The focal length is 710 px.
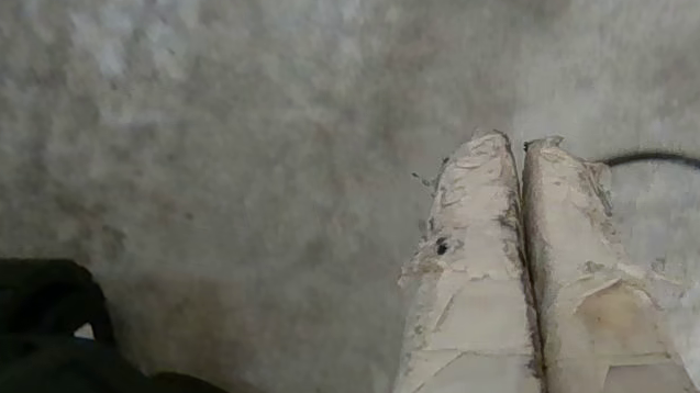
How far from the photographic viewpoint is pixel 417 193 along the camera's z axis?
0.503 m

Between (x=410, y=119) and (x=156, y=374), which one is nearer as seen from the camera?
(x=410, y=119)

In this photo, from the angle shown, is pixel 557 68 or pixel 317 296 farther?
pixel 317 296

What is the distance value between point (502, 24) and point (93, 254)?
34.4 centimetres

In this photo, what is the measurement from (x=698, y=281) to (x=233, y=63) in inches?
14.34

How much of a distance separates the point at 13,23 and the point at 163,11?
0.359 feet

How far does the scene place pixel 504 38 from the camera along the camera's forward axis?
0.469 meters

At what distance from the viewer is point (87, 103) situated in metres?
0.537

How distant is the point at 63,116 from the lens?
542 millimetres

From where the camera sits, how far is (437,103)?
0.486 meters

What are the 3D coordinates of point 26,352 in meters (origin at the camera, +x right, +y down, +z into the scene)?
(-0.154, 0.076, 0.365)

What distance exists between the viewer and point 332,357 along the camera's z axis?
1.766 feet

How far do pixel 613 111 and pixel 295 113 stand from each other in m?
0.222

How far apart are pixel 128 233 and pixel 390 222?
196mm

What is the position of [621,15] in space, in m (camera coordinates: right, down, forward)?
(0.182, -0.121, 0.451)

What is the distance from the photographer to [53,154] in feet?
1.803

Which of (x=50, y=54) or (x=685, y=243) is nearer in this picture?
(x=685, y=243)

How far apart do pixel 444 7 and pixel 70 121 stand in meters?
0.281

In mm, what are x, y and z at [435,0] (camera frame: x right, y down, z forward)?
(59, -132, 474)

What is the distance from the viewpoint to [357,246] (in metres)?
0.517

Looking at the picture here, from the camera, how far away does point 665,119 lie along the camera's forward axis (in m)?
0.457
